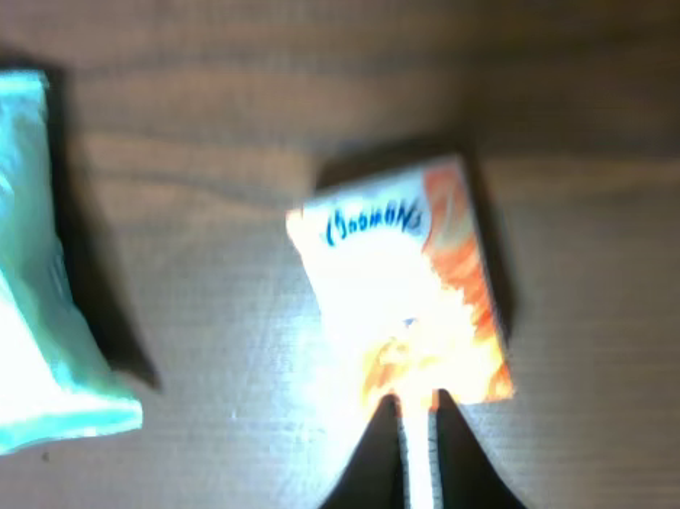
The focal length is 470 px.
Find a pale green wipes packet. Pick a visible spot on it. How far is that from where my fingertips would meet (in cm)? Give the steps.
Where the fingertips would meet: at (403, 432), depth ≈ 9.5 cm
Pale green wipes packet: at (34, 389), depth ≈ 15.0 cm
Ahead = object depth - fingertip depth = 15.0 - 9.5 = 5.5 cm
Right of the fingertips ≈ -12.0 cm
Down from the fingertips ≈ 0.7 cm
Distance = √(ahead² + right² + down²) = √(5.5² + (-12.0)² + 0.7²) = 13.2 cm
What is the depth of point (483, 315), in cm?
13.8
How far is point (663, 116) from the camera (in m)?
0.15
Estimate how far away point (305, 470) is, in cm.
18.8
